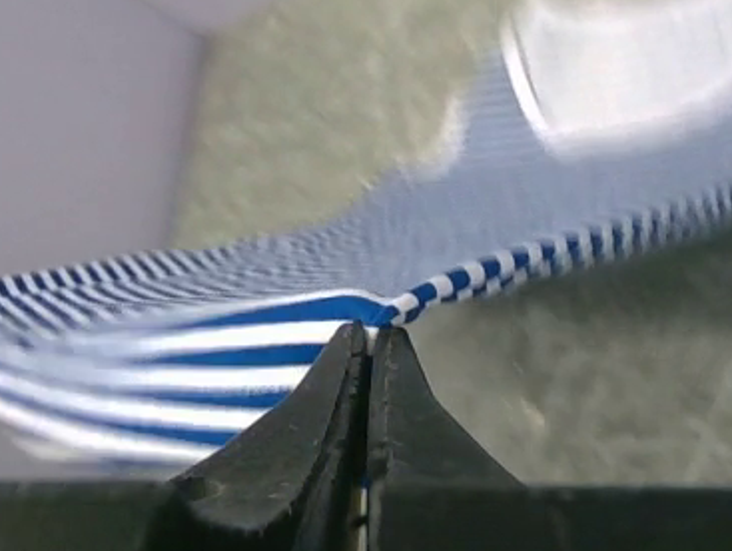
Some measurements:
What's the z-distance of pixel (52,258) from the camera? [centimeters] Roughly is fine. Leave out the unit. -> 90
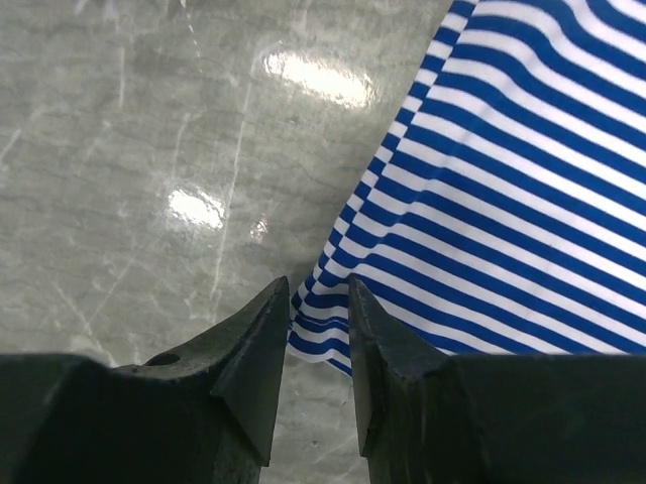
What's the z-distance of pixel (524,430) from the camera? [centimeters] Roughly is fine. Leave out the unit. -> 3
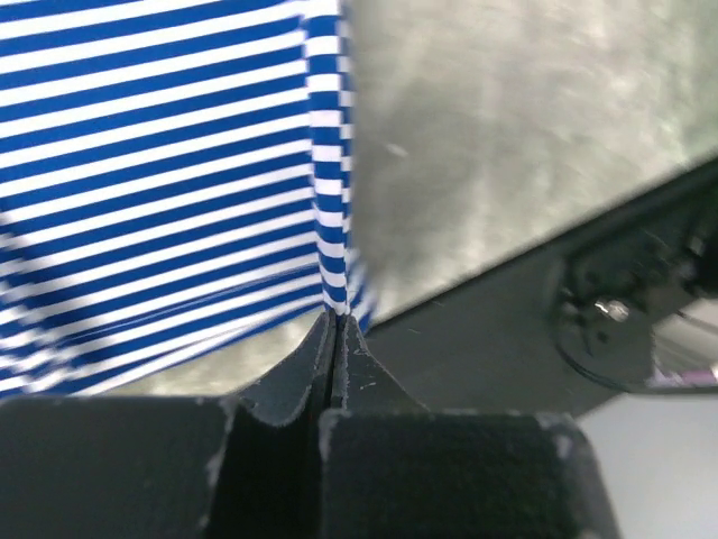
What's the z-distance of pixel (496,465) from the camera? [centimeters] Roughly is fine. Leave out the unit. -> 3
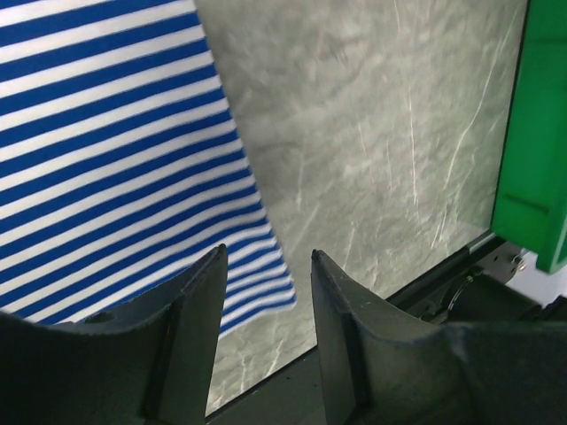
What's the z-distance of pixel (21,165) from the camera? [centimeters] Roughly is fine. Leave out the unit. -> 13
